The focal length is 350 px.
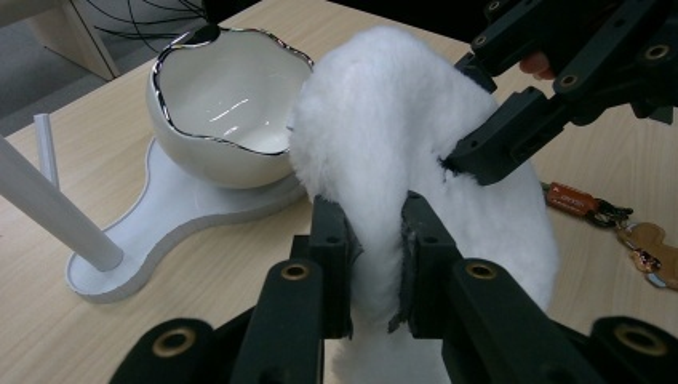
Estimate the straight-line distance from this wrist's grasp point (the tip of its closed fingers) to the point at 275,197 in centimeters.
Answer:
18.9

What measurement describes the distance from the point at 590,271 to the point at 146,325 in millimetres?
331

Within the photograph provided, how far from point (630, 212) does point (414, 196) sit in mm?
298

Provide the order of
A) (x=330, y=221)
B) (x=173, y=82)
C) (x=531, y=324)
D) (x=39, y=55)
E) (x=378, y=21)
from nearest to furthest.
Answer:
(x=531, y=324) → (x=330, y=221) → (x=173, y=82) → (x=378, y=21) → (x=39, y=55)

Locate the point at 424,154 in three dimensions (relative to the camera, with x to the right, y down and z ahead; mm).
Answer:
(30, -13, 121)

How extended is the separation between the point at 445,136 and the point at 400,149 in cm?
4.2

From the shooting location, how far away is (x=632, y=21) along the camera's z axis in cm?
10.6

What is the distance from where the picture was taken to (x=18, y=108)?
4.548 ft

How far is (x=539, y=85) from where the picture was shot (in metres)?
0.410

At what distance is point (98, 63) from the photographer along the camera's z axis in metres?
1.448

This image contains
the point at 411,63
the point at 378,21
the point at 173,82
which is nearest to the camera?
the point at 411,63

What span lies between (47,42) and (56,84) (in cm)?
29.2

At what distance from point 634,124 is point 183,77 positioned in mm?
451

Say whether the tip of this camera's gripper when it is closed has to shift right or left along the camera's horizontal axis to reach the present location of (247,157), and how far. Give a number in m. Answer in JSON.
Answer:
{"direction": "left", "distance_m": 0.072}

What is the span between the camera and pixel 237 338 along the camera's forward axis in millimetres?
65

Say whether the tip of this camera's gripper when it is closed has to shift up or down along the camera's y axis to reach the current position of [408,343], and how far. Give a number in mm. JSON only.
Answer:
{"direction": "down", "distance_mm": 35}

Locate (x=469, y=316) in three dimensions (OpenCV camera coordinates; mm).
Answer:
(22, 21, 59)

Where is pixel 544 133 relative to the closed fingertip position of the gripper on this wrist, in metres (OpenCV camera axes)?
(0.060, -0.027, 0.003)

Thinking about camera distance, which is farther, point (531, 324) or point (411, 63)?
point (411, 63)

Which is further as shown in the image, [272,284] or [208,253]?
[208,253]

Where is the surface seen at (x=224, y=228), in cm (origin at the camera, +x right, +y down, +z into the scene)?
(-9.5, 3.0, 29.0)

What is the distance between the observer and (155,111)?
233mm

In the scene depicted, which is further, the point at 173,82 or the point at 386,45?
the point at 173,82

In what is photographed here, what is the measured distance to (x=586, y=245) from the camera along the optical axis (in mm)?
280

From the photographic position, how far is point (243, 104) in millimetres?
318

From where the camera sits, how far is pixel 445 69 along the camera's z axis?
128 mm

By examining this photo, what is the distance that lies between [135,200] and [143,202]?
0.084 feet
